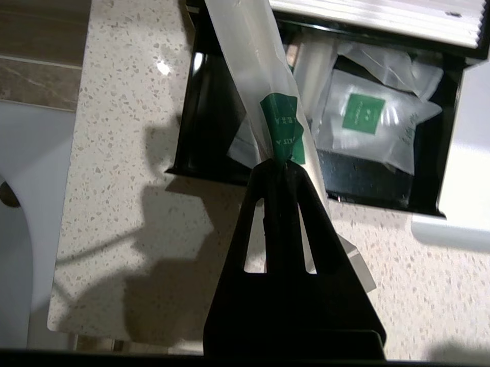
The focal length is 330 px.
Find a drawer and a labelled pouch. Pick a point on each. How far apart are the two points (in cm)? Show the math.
Drawer: at (210, 102), depth ≈ 28.7 cm
Labelled pouch: at (365, 115), depth ≈ 27.2 cm
Difference across the image ≈ 13.0 cm
Depth difference = 28.7 − 27.2 = 1.5 cm
Distance = √(difference across the image² + depth difference²) = √(13.0² + 1.5²) = 13.1 cm
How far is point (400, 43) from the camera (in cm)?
23.5
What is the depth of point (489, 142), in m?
0.45
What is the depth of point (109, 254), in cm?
29.8
